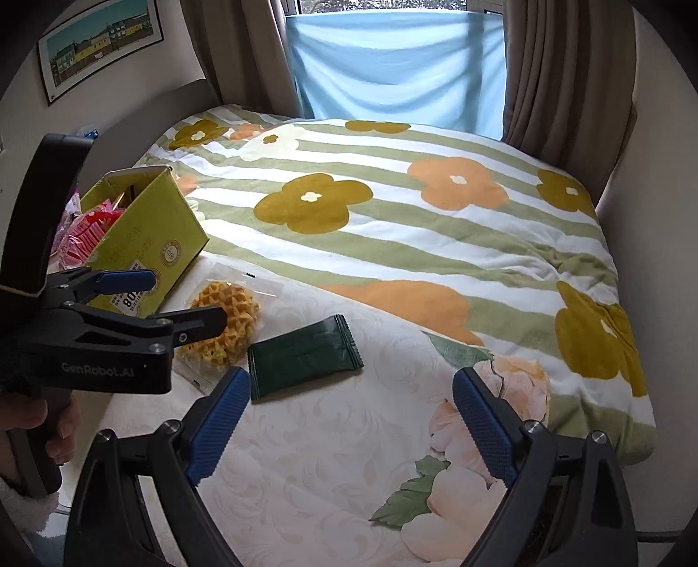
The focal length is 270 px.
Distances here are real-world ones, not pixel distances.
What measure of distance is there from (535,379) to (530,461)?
0.508ft

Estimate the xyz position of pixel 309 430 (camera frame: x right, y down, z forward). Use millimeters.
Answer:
(-30, 99, 181)

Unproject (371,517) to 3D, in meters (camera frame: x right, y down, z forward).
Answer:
(0.015, 0.153, 0.139)

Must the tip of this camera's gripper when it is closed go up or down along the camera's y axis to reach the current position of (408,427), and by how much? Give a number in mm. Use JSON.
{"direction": "down", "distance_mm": 58}

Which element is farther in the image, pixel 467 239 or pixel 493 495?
pixel 467 239

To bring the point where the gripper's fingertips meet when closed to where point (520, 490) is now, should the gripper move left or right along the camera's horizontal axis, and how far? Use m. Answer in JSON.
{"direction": "right", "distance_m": 0.043}

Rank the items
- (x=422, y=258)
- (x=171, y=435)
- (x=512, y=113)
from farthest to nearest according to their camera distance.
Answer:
(x=512, y=113) > (x=422, y=258) > (x=171, y=435)

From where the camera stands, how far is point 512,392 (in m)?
0.171

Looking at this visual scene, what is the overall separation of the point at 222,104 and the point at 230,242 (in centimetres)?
126.0

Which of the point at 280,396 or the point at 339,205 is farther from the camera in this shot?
the point at 339,205

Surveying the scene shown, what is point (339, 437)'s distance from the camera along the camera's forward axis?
176 mm

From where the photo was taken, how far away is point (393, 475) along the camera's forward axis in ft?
0.511

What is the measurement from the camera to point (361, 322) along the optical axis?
0.228m

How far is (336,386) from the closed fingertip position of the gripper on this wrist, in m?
0.078

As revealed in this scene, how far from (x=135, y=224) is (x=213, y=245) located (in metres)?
0.394

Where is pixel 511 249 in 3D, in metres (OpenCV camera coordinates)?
(0.341, -0.101, 0.492)

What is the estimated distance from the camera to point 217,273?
0.280 meters

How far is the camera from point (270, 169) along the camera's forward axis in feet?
2.523

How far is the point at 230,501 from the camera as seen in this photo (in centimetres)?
14.8

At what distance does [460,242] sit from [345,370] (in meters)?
0.426

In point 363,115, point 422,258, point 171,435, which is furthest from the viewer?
point 363,115

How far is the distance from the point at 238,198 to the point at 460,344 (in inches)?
28.17

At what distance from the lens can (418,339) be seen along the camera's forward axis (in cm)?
21.2

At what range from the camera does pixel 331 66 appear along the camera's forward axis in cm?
97.0

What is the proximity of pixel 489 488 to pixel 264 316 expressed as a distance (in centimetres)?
24.0

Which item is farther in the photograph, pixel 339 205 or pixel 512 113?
pixel 512 113

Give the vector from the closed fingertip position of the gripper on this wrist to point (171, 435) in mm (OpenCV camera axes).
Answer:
(-59, 8, -65)
